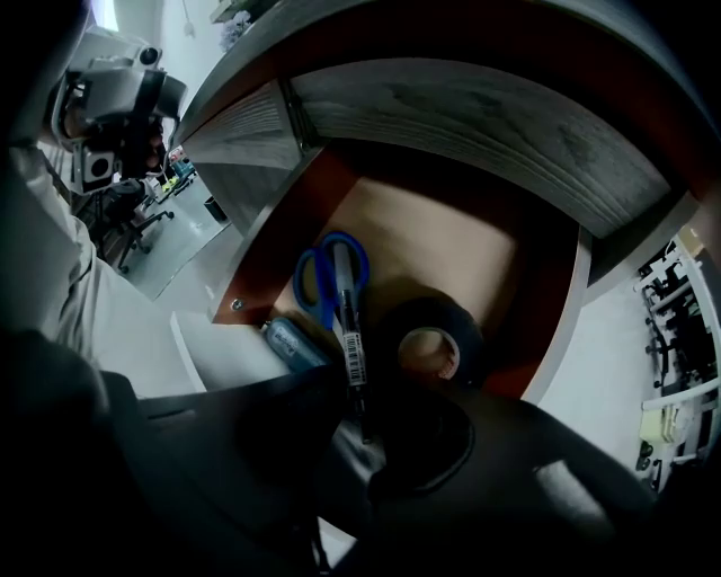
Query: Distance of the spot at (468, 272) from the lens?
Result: Approximately 4.5 inches.
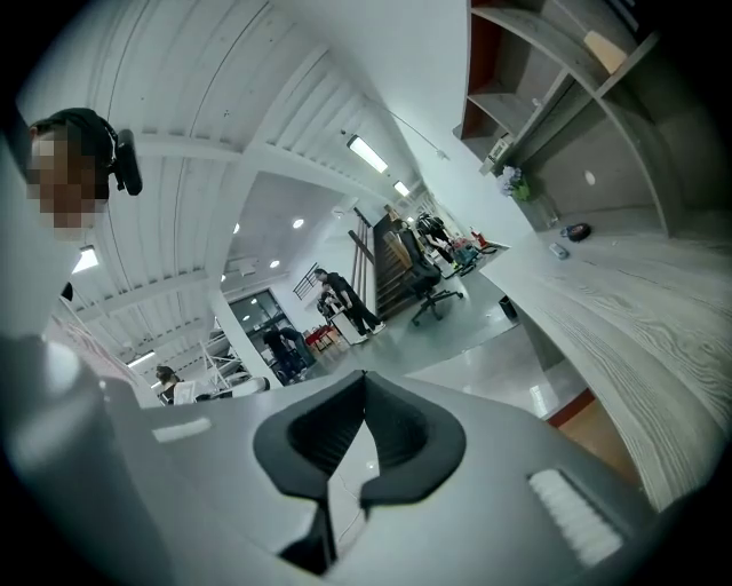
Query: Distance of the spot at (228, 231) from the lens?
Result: Approximately 72.5 inches.
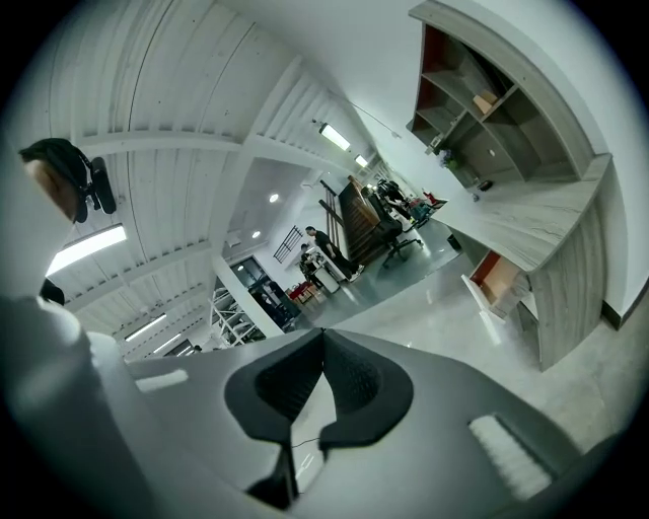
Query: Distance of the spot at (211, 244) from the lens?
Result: Approximately 104.8 inches.
